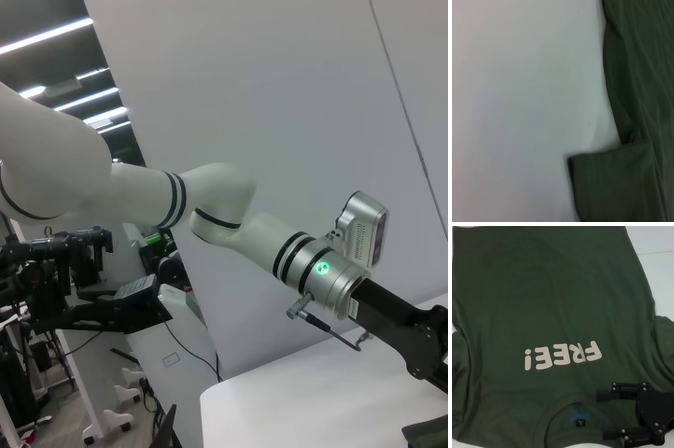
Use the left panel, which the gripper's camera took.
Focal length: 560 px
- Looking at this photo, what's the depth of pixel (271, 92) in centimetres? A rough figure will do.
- 84 centimetres
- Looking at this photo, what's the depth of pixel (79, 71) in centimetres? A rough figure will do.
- 518 centimetres
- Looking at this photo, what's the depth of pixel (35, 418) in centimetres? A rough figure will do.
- 343 centimetres
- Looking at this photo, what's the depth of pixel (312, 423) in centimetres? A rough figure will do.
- 61 centimetres
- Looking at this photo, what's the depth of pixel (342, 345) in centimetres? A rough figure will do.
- 81 centimetres
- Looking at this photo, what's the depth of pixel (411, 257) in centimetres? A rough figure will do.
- 88 centimetres
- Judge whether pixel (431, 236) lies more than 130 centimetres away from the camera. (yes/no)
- no
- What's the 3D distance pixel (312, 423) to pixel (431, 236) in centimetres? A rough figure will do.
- 41 centimetres
